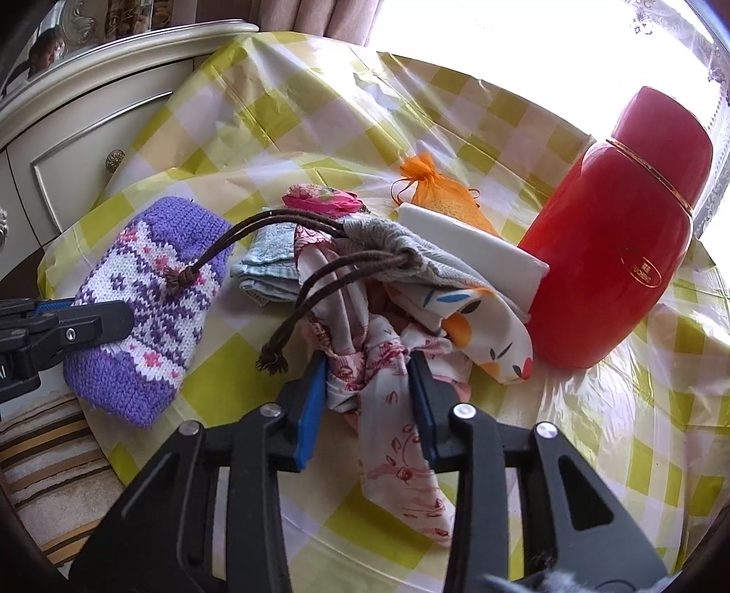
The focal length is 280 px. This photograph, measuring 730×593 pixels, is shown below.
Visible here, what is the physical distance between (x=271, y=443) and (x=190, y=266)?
0.096 metres

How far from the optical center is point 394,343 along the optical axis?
11.0 cm

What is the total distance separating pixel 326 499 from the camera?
0.360ft

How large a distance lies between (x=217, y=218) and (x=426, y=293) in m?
0.127

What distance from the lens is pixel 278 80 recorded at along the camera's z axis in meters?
0.253

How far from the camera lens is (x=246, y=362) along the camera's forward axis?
0.500 feet

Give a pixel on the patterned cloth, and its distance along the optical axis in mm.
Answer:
(388,411), 97 mm

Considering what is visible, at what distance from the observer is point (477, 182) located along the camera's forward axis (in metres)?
0.368

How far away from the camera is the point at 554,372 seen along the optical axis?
185 millimetres

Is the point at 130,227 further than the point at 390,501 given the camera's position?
Yes

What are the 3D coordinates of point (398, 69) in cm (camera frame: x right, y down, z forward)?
(5.4, -38.9, 39.5)

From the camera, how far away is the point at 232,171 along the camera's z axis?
0.246 m

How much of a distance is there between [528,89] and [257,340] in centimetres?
57.7

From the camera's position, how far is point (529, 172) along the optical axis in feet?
1.200

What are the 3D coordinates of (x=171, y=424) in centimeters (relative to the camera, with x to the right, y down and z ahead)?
(-11.1, 7.8, 11.5)

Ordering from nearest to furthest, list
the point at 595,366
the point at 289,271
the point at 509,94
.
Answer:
1. the point at 289,271
2. the point at 595,366
3. the point at 509,94

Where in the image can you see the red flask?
(625,237)

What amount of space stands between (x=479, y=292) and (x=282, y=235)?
142 mm

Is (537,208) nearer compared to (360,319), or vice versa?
(360,319)
